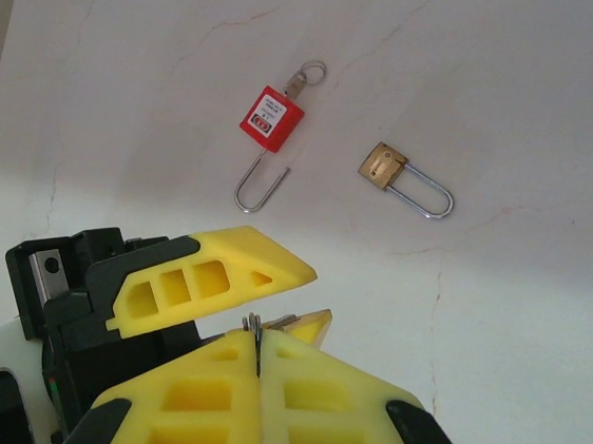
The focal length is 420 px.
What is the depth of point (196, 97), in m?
0.43
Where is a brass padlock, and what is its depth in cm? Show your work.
Position in the image: (385, 163)
Endpoints: (368, 156), (451, 211)
Size in pixels = sqrt((451 - 368)**2 + (211 - 156)**2) = 100 px
Physical size ~ 7.2 cm
Depth = focal length * physical size / size in pixels = 420 * 7.2 / 100 = 30.2 cm
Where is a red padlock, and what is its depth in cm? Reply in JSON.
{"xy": [272, 117], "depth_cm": 35.9}
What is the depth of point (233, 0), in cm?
42.2
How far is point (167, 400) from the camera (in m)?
0.07
